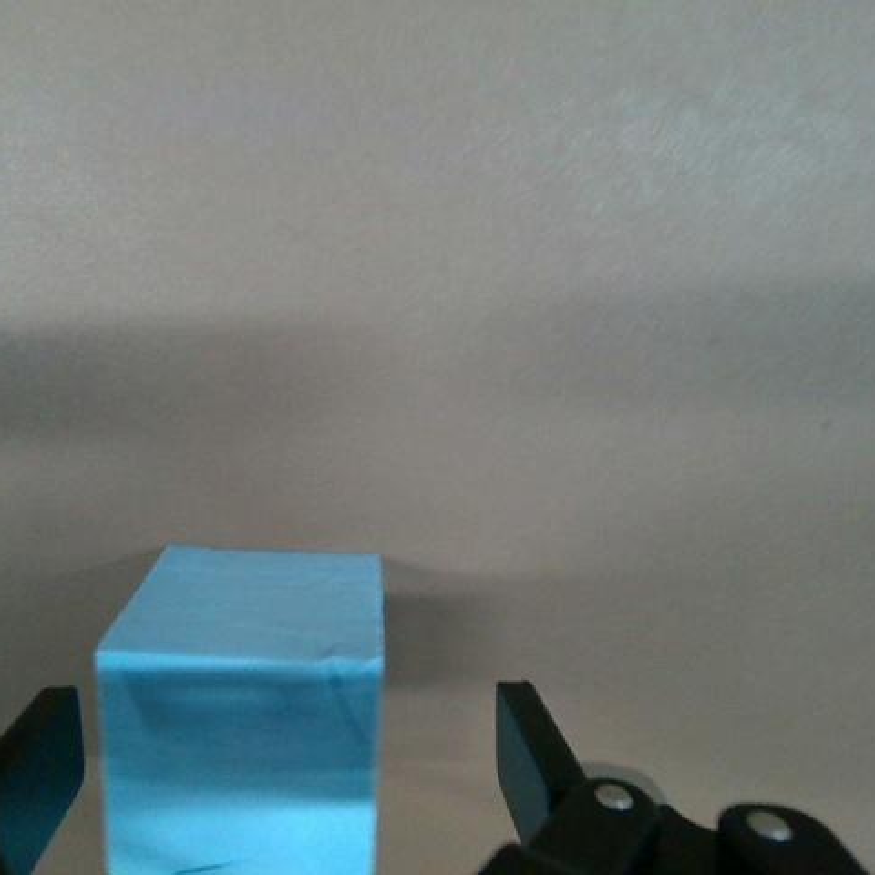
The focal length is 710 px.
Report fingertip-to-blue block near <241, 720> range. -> 0.9 inches
